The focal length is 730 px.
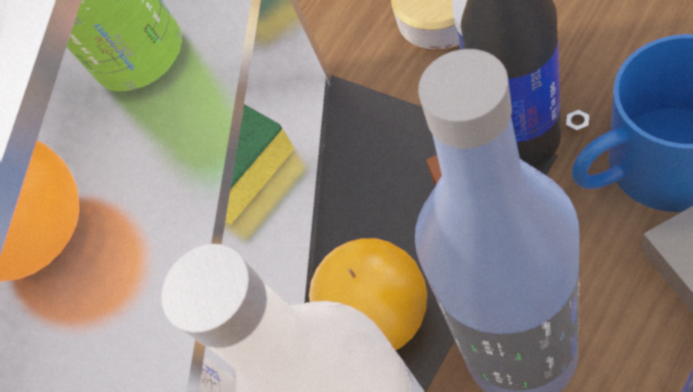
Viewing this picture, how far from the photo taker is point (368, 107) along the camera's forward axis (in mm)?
631

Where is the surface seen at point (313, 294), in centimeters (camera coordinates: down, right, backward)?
(6.6, -2.2, -49.0)

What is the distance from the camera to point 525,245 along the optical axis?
0.304 metres

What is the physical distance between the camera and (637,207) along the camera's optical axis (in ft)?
1.718

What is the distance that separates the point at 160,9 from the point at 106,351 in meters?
0.210

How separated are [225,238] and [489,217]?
337mm

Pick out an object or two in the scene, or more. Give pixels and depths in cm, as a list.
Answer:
- bottle (497, 235): 29.8 cm
- nut (574, 118): 56.8 cm
- mug (658, 113): 55.1 cm

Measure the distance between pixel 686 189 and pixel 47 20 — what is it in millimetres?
404

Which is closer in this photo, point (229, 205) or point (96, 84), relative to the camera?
point (96, 84)

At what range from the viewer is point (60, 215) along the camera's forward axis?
390mm

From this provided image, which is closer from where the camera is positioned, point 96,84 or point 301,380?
point 301,380

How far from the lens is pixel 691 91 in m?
0.526

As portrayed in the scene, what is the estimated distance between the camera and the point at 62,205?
0.391 m

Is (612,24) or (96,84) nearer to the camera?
(96,84)

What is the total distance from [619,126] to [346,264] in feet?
0.662

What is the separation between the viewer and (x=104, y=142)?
0.459 metres

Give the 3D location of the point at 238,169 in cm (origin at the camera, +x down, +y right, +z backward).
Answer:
(-2.1, -8.6, -57.3)

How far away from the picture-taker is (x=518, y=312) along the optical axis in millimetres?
329
